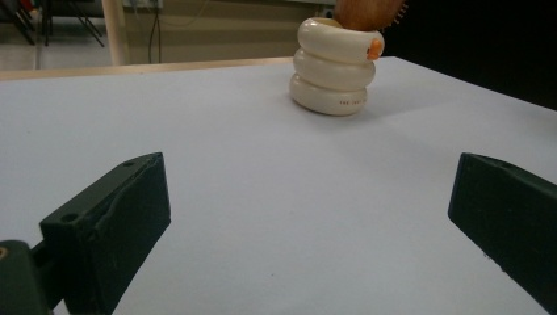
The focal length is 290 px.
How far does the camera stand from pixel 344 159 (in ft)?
0.916

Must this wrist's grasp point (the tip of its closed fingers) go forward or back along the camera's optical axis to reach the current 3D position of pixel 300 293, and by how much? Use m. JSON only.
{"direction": "forward", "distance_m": 0.045}

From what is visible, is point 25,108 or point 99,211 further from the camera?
point 25,108

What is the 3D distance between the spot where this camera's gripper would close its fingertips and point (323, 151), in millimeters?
179

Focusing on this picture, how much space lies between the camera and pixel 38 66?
213.8 centimetres

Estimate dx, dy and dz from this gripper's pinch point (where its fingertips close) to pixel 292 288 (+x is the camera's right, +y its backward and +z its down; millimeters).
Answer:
(-2, -48, 71)

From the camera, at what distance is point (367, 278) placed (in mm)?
170

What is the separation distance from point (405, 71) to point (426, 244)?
483 millimetres

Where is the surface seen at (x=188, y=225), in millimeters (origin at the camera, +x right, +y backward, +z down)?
(-59, -187, 44)

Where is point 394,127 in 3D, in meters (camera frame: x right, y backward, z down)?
(0.145, -0.355, -0.037)

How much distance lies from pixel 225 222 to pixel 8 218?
0.130 m

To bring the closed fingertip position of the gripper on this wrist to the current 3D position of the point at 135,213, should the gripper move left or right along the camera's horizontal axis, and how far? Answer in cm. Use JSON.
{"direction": "left", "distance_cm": 4.6}

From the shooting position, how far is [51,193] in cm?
19.3

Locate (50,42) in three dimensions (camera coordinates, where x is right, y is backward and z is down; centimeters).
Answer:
(-212.0, -262.9, -107.2)

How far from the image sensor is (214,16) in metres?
1.505

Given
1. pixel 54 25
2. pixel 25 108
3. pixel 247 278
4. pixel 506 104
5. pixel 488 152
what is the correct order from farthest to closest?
pixel 54 25, pixel 506 104, pixel 488 152, pixel 25 108, pixel 247 278

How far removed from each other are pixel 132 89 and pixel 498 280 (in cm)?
39.7

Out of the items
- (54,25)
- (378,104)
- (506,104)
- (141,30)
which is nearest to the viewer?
(378,104)

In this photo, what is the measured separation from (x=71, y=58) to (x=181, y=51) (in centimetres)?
149.6

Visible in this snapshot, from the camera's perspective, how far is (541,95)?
0.706 metres

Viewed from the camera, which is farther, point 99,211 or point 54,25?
point 54,25

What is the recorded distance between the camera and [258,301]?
0.150m

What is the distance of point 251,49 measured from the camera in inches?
66.67

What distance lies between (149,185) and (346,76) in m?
0.288

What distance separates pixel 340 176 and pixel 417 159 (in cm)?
10.1

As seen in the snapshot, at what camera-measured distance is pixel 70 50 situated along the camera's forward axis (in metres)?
2.512
